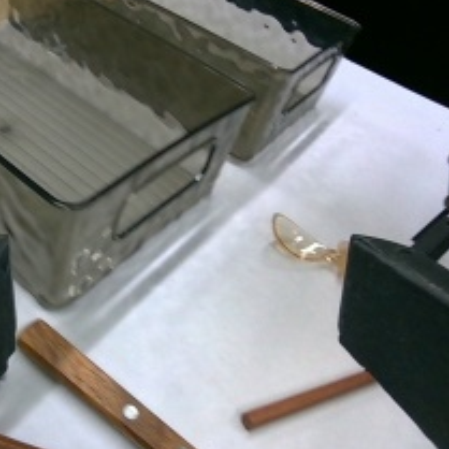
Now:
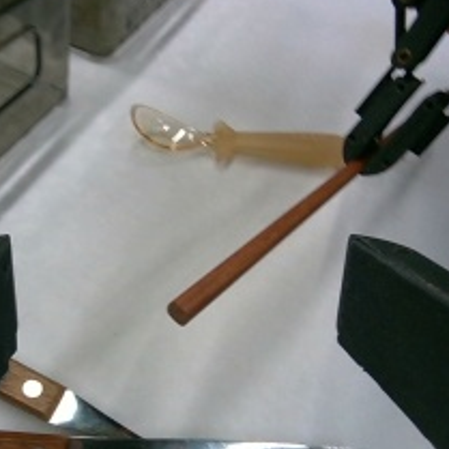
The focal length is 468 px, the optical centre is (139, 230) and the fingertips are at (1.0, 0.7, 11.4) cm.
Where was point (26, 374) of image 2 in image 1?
[179, 441]
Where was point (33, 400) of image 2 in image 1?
out of view
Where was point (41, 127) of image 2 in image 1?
[188, 215]
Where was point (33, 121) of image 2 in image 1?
[184, 208]
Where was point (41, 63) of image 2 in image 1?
[208, 166]
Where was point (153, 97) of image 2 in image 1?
[284, 206]
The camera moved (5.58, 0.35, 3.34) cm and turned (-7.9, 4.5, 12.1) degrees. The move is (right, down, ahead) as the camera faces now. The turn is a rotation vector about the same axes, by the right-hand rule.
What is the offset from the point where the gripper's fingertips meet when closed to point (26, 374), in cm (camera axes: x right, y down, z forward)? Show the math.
Match in image 1: (179, 441)
Lens distortion: small
Without the rotation = (179, 441) rotated by (7.9, -4.5, -12.1) degrees = (176, 358)
Disparity in x = 176 − 26 = 150 px
Pixels from centre = 176 − 139 = 37 px
Depth = (focal length × move right − pixels from centre × move ahead) ÷ disparity = (468 × 5.58 − 37 × 3.34) ÷ 150 = (2611.44 − 123.58) ÷ 150 = 2487.86 ÷ 150 = 16.6 cm
Right of the camera = (x − centre x) × depth ÷ focal length = (26 − 139) × 16.6 ÷ 468 = -4.0 cm
Down from the camera = (y − centre y) × depth ÷ focal length = (374 − 230) × 16.6 ÷ 468 = 5.1 cm
From the fingertips = (right, down, depth) − fingertips = (-4.0, 5.1, 16.6) − (1.0, 0.7, 11.4) = (-5.0, 4.4, 5.2) cm
Between the fingers? no
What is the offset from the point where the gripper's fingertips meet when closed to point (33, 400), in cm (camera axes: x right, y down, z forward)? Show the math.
Match in image 1: out of view, so can't triangulate
Depth ≈ 16.3 cm
Right of the camera = (x − centre x) × depth ÷ focal length = (33 − 139) × 16.3 ÷ 468 = -3.7 cm
Down from the camera = (y − centre y) × depth ÷ focal length = (400 − 230) × 16.3 ÷ 468 = 5.9 cm
From the fingertips = (right, down, depth) − fingertips = (-3.7, 5.9, 16.3) − (1.0, 0.7, 11.4) = (-4.7, 5.2, 4.9) cm
Between the fingers? no
